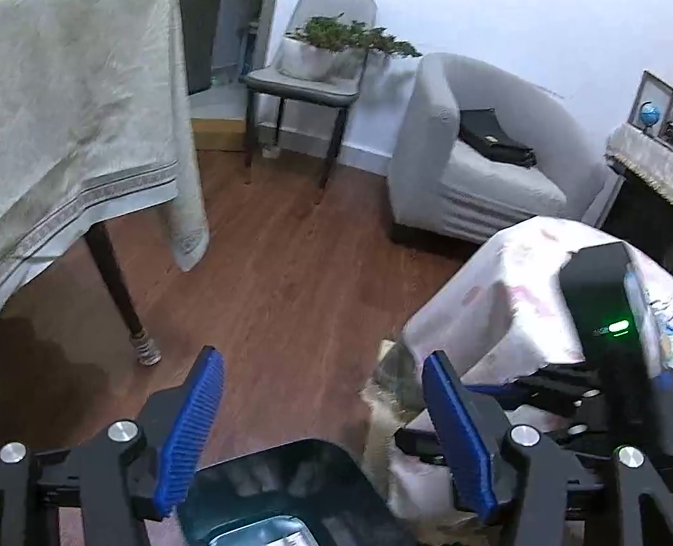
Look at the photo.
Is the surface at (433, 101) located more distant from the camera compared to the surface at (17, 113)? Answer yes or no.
yes
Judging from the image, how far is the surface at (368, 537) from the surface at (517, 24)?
about 1.838 m
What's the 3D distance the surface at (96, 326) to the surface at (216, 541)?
about 0.568 m
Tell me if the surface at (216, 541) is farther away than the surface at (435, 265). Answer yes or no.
no
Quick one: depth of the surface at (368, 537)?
about 0.445 m
